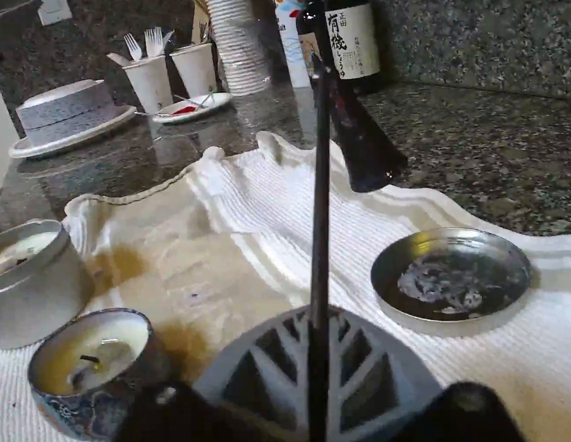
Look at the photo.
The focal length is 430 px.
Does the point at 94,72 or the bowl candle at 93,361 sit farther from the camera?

The point at 94,72

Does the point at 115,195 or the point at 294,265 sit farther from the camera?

The point at 115,195

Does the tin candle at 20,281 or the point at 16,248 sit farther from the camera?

The point at 16,248

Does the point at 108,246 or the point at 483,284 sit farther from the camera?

The point at 108,246

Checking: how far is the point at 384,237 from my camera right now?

About 27.5 centimetres

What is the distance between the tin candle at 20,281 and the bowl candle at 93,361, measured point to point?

About 8.8 centimetres

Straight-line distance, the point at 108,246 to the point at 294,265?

About 17.5 centimetres

